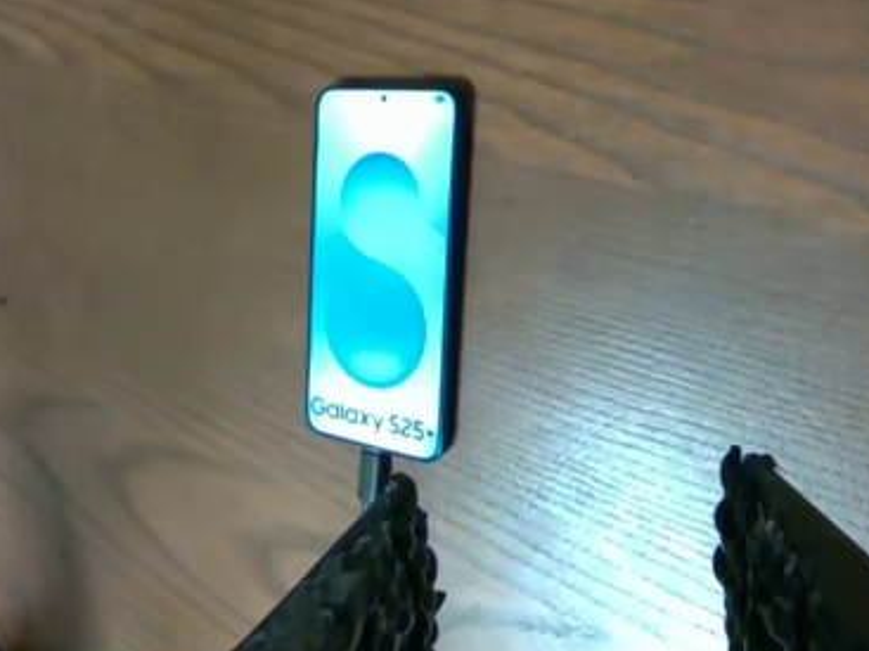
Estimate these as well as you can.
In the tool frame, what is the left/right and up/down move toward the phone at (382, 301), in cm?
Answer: Move the gripper 7.3 cm left and 8.2 cm down.
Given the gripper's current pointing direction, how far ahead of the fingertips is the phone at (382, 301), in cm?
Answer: 22.1 cm from the fingertips.
